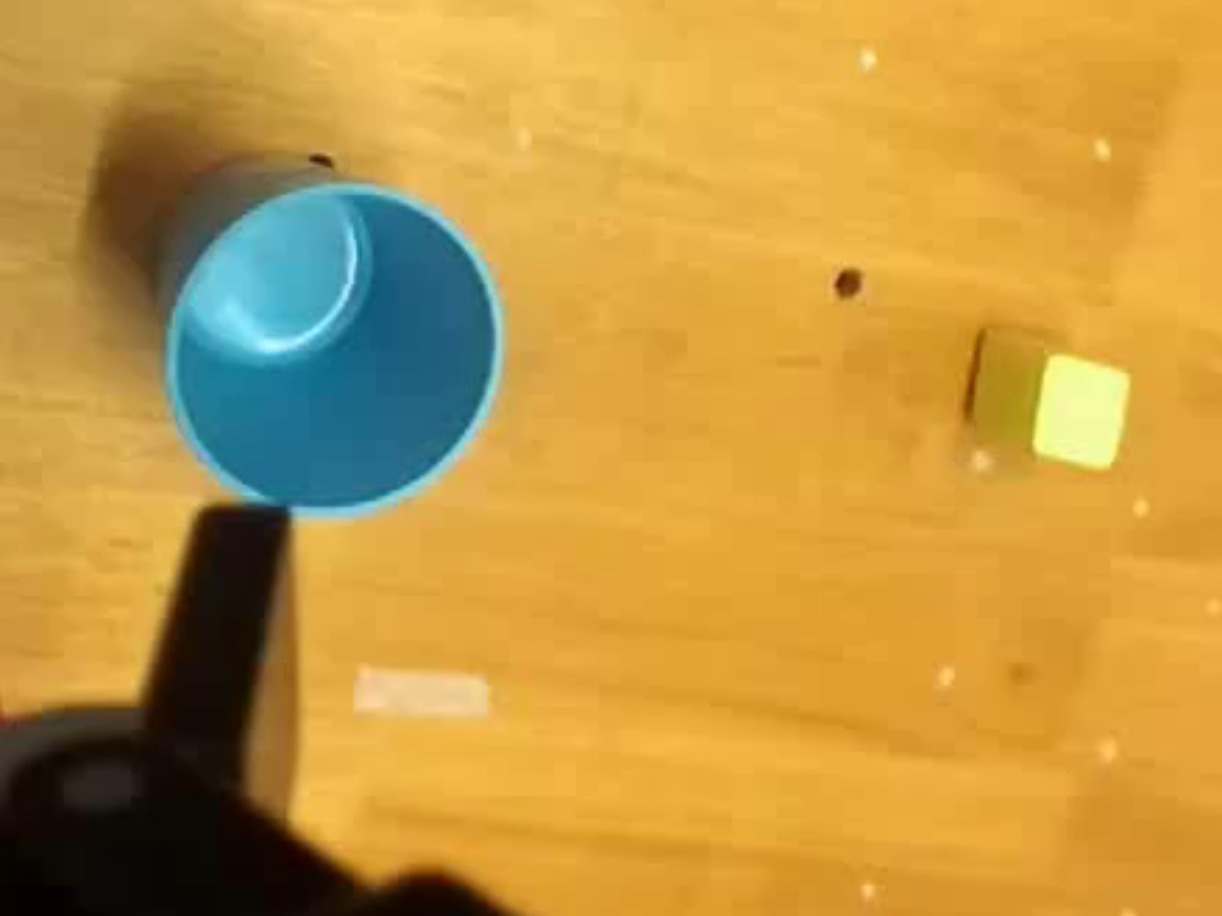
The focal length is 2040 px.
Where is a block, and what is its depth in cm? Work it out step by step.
Position in the image: (1050, 399)
Opposite edges: (973, 380), (1122, 417)
Span in pixels = √((1122 - 973)² + (417 - 380)²) = 154 px
Physical span ≈ 4.4 cm
Distance = focal length · physical span / span in pixels = 2040 · 4.4 / 154 = 58.3 cm
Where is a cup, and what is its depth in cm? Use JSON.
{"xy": [332, 302], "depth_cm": 53.7}
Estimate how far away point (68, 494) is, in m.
0.536
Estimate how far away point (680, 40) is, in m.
0.547
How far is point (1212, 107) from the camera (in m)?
0.597
